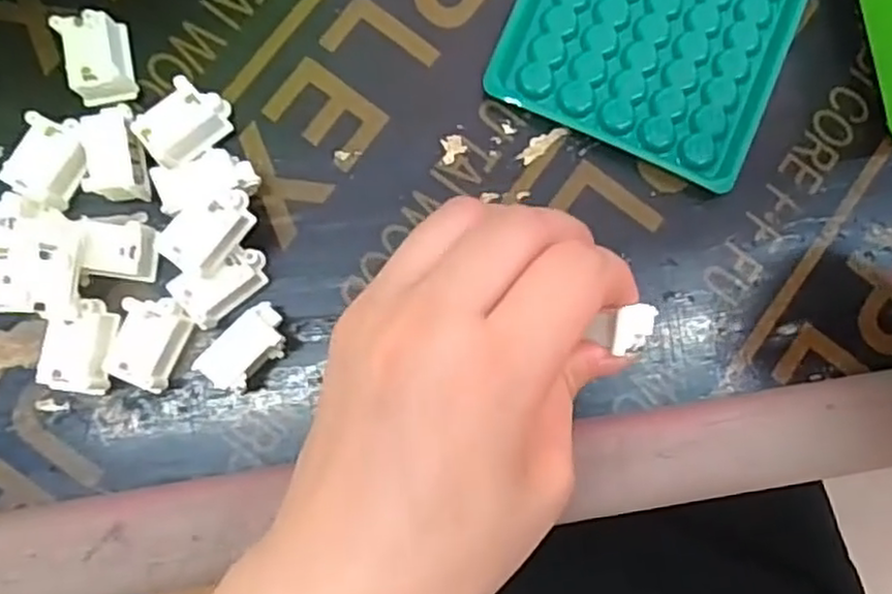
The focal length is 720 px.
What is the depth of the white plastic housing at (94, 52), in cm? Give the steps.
Edge pixels: (86, 9), (105, 106)
Physical size ≈ 3.3 cm
Apparent size = √((105 - 86)² + (106 - 9)²) = 99 px
Depth = focal length × physical size / apparent size = 720 × 3.3 / 99 = 24.0 cm
